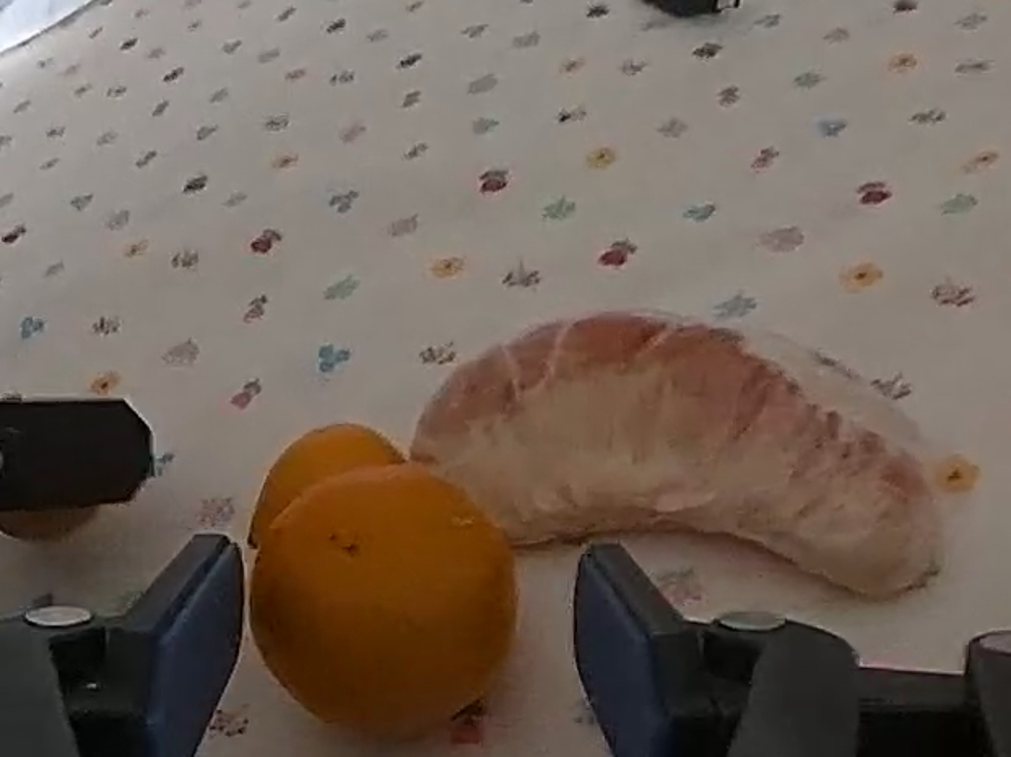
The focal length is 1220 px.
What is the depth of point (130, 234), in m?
0.312
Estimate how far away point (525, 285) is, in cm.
24.9
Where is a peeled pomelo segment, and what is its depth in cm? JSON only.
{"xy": [678, 445], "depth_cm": 18.2}
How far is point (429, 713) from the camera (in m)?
0.160
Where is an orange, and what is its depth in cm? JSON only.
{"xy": [384, 598], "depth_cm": 15.5}
